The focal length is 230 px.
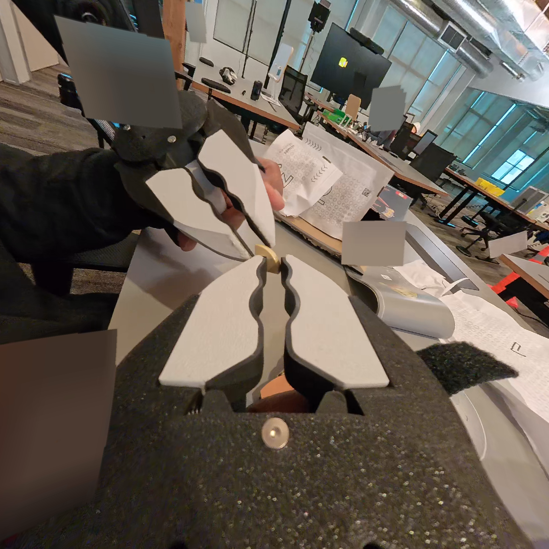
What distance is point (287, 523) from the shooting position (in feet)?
0.127

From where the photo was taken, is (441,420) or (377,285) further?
(377,285)

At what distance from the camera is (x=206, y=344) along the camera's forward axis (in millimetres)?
74

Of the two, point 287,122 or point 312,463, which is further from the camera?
point 287,122

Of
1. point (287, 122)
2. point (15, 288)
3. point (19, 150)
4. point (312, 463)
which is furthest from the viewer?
point (287, 122)

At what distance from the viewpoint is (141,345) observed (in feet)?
0.240

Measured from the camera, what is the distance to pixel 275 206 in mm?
194

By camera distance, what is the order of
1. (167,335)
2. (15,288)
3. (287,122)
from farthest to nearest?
(287,122) > (15,288) > (167,335)

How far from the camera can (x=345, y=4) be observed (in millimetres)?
4822

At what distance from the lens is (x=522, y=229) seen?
339.3cm

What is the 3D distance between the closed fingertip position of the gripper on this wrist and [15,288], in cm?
26.0

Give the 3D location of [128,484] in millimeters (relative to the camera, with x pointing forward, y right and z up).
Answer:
(42, -27, -39)

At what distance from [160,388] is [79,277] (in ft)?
4.321

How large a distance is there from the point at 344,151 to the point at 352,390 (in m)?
0.399

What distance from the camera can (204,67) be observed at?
6.292ft

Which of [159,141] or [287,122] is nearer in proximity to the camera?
[159,141]

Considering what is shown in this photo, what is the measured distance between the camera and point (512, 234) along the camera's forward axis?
10.510 ft

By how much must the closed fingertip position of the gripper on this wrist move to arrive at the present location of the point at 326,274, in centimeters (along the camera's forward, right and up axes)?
(21.0, 8.0, -0.9)

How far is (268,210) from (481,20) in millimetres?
6918

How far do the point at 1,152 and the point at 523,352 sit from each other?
69.1cm

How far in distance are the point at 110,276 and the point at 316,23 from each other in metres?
4.840

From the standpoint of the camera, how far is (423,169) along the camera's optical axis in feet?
9.462

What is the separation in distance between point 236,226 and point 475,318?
417mm

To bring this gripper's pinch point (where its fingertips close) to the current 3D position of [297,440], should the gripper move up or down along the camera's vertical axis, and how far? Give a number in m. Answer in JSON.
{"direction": "down", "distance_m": 0.045}

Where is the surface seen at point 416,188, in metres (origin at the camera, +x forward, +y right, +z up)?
(2.535, 1.565, 0.952)

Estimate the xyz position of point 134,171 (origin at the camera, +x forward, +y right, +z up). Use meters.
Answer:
(0.161, -0.097, 0.072)

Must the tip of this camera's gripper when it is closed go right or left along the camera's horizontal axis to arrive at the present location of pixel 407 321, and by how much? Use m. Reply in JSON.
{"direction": "right", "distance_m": 0.174}
